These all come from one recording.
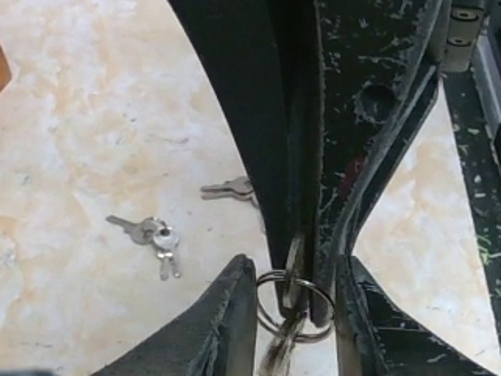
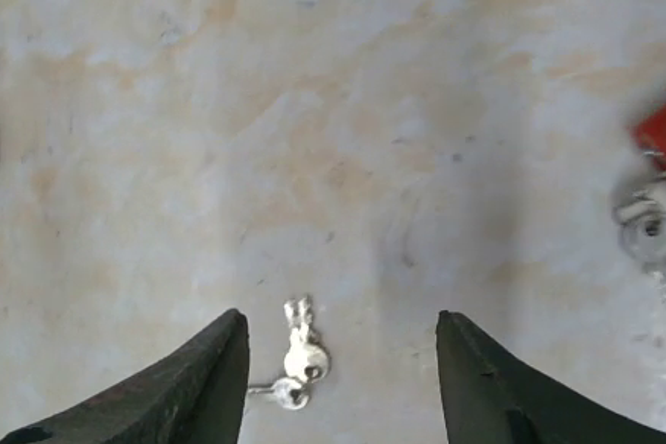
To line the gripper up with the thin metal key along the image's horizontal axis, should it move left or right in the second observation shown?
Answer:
Right.
